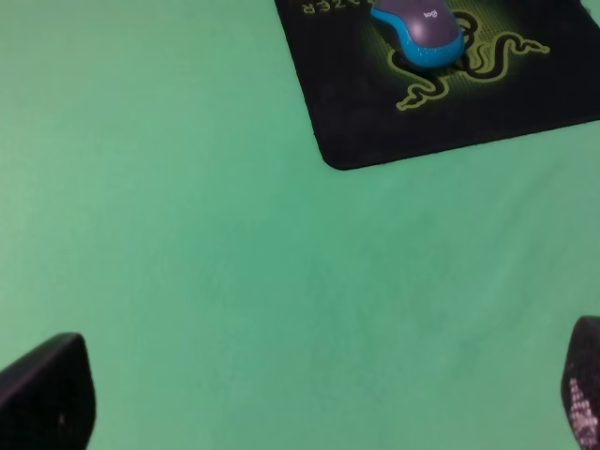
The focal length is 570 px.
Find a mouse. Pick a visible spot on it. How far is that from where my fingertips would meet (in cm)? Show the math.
Where the fingertips would meet: pixel (320, 366), depth ~ 12.4 cm
Mouse: pixel (422, 28), depth ~ 47.9 cm
Forward = object depth - fingertip depth = 47.9 - 12.4 = 35.5 cm
Right of the fingertips ~ 9.5 cm
Down from the fingertips ~ -19.7 cm
Straight-line distance = sqrt(forward**2 + right**2 + down**2) = sqrt(35.5**2 + 9.5**2 + (-19.7)**2) = 41.7 cm
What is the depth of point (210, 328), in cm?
37.3
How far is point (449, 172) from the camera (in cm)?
44.6
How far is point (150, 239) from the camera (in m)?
0.411
